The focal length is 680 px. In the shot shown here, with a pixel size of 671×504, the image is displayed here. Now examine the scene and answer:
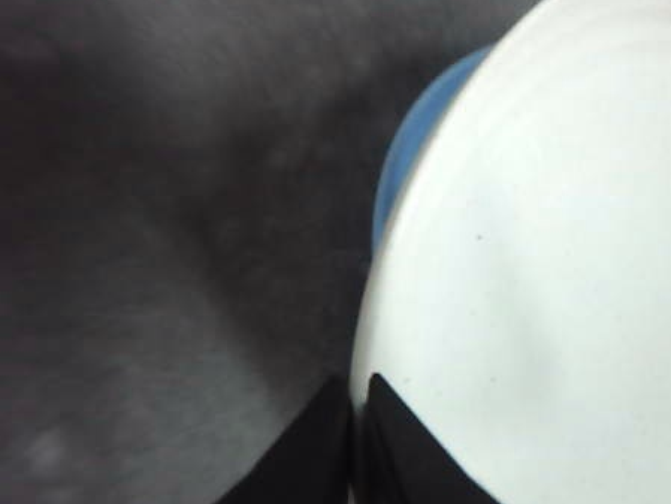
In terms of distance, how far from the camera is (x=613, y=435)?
0.169m

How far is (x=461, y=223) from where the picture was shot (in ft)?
0.470

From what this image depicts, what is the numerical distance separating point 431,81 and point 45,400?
0.656 feet

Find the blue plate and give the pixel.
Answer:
[404, 153]

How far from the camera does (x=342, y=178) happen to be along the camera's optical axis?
277 millimetres

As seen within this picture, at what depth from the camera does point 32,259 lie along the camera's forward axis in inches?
9.15

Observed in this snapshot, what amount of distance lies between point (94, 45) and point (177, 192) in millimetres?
63

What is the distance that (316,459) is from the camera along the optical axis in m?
0.093

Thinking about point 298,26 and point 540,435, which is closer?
point 540,435

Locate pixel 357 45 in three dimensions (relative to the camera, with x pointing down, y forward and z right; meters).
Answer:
(-0.090, 0.293, 0.010)

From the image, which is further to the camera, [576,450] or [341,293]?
[341,293]

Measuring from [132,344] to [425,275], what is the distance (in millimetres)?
134

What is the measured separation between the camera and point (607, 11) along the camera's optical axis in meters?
0.141

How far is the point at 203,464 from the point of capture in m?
0.236

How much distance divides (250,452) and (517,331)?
0.408 ft

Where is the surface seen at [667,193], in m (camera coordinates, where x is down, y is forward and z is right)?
(-0.015, 0.169, 0.083)

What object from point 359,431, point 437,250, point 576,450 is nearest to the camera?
point 359,431

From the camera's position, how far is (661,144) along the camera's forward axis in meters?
0.166
